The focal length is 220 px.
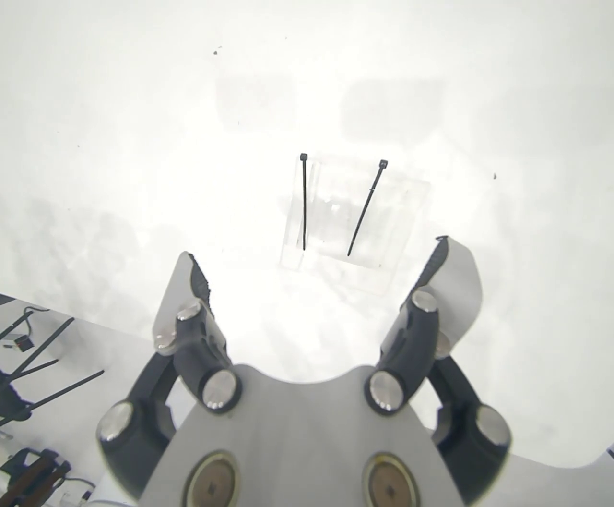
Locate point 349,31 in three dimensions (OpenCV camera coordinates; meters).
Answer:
(0.019, -0.143, 0.148)

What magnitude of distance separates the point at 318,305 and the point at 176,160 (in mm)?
209

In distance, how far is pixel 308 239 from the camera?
21.3 centimetres

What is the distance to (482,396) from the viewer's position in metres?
0.228

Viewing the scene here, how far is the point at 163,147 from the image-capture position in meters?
0.209

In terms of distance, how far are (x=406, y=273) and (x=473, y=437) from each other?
149mm

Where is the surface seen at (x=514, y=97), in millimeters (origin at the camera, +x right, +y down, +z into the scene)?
(131, -96, 145)

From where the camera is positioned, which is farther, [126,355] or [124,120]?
[126,355]

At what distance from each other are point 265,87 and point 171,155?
117 millimetres

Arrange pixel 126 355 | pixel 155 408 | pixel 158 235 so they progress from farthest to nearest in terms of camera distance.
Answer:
pixel 126 355
pixel 158 235
pixel 155 408

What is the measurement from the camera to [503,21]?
5.17 inches

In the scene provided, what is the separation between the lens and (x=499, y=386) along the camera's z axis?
221 millimetres

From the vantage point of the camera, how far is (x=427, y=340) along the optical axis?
70 mm

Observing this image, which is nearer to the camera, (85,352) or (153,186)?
(153,186)

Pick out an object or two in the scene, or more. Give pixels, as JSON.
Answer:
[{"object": "clear sheet", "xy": [397, 226]}]

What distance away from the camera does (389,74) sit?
0.153 metres

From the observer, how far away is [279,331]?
264mm

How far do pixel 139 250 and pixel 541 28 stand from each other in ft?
1.363
